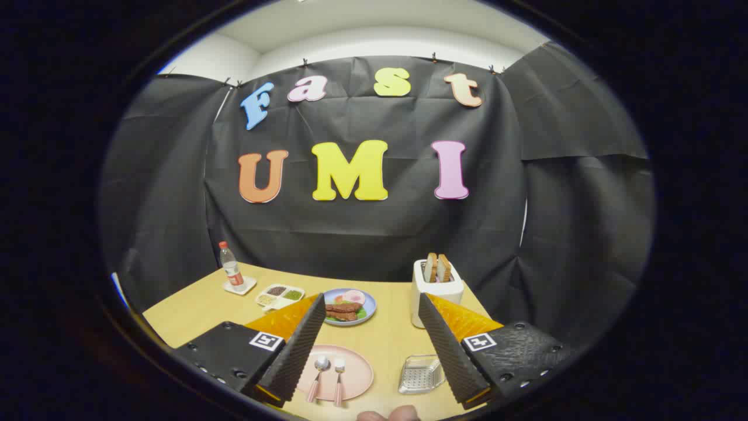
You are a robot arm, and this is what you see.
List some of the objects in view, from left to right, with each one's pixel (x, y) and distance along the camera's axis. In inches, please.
plastic bottle: [228, 260], 19.0 in
colorful letter: [248, 189], 31.5 in
colorful letter: [252, 104], 29.3 in
white divided tray: [263, 299], 19.2 in
colorful letter: [310, 88], 29.1 in
sausage: [353, 307], 19.5 in
colorful letter: [366, 165], 31.0 in
blue plate: [369, 306], 21.2 in
colorful letter: [391, 82], 28.9 in
bread slice: [429, 274], 19.0 in
bread slice: [443, 267], 18.2 in
colorful letter: [451, 186], 30.6 in
colorful letter: [461, 86], 28.4 in

